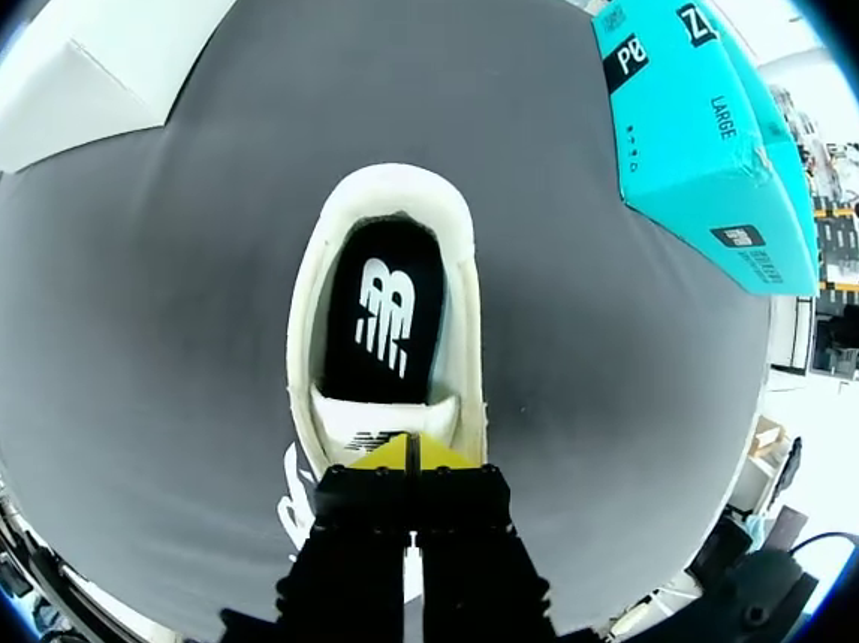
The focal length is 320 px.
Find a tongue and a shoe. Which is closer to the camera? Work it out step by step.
Tongue: at (353, 429), depth: about 11.0 cm
Shoe: at (383, 337), depth: about 16.3 cm
Comparison: 11.0 < 16.3
Answer: tongue
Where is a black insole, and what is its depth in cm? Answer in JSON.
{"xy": [389, 274], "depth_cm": 15.9}
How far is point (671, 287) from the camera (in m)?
0.24
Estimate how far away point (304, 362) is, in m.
0.11
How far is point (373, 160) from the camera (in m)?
0.19
